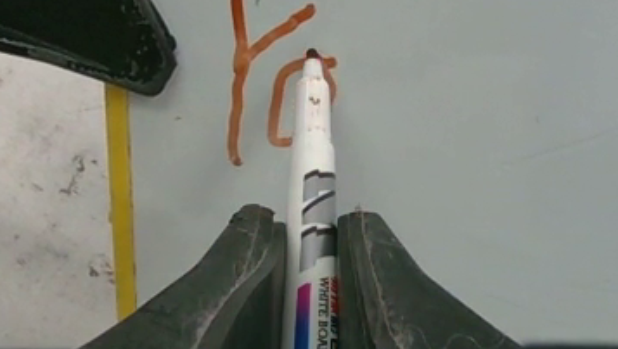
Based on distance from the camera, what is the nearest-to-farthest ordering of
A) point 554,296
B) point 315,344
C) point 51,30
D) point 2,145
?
point 315,344
point 51,30
point 554,296
point 2,145

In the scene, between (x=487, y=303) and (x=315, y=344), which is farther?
(x=487, y=303)

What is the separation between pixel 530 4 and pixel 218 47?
75 millimetres

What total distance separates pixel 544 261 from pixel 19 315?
0.208 meters

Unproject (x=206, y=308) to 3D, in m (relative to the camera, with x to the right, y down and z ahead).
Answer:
(-0.012, 0.016, 0.091)

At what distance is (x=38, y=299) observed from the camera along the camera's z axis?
1.019 ft

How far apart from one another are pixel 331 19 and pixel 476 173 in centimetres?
5.7

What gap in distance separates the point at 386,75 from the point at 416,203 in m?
0.039

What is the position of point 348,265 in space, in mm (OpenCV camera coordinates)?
(6, 14, 118)

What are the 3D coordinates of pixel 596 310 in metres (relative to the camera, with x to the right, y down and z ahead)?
(0.082, 0.039, 0.214)

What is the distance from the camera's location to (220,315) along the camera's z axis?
0.089 meters

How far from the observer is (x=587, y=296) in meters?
0.212

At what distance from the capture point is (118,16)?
0.173 metres

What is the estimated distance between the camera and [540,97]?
7.26 inches

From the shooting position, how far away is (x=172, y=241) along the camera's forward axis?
212 mm

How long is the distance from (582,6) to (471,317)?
110 millimetres

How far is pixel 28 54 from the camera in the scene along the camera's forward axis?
0.171m

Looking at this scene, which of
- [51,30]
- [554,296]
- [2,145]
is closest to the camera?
[51,30]

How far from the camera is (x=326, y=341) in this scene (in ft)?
0.400

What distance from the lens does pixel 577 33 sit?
6.91 inches

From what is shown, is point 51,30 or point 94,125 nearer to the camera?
point 51,30
